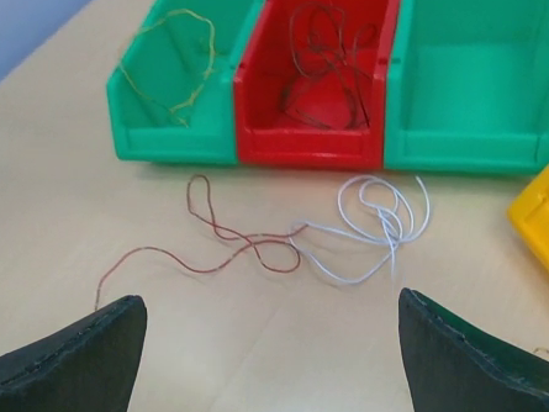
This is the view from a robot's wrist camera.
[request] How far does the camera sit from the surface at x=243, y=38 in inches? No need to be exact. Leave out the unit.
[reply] 17
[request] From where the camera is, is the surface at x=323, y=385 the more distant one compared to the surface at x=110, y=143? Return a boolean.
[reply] False
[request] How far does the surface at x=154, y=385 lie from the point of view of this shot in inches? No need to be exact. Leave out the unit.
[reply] 13
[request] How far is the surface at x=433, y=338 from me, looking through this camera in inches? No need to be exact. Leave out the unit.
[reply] 4
